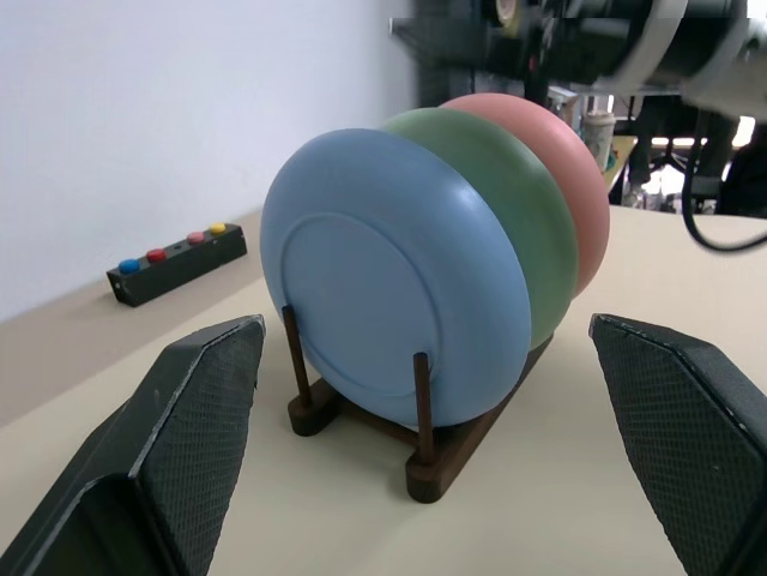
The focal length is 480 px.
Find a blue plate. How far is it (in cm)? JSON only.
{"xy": [397, 281], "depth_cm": 23.6}
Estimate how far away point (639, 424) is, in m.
0.084
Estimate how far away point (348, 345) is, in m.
0.281
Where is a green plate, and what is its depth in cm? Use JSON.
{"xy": [514, 205], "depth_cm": 25.5}
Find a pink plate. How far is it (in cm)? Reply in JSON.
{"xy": [563, 156], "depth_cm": 30.3}
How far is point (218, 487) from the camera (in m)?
0.075
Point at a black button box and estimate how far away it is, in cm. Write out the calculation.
Position in the image: (177, 264)
Endpoints: (113, 291), (243, 233)
Size in pixels = √((243 - 113)² + (291 - 233)²) = 142 px
True size ≈ 17.4 cm
Depth = focal length × true size / size in pixels = 480 × 17.4 / 142 = 58.8 cm
